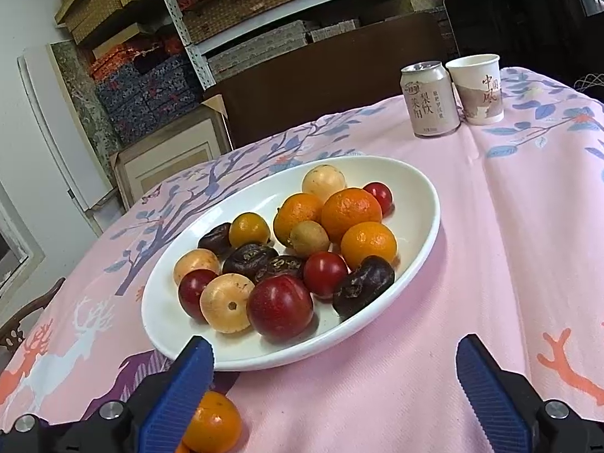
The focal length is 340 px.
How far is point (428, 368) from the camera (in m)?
0.17
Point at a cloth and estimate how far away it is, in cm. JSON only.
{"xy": [599, 265], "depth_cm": 16.3}
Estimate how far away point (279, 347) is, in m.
0.21
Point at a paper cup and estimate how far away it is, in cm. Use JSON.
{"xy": [474, 76], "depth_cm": 35.4}
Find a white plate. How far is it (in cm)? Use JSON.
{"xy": [412, 222], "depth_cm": 25.5}
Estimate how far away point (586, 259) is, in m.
0.17
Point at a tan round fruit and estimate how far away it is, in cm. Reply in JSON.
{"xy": [223, 298], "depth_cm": 21.6}
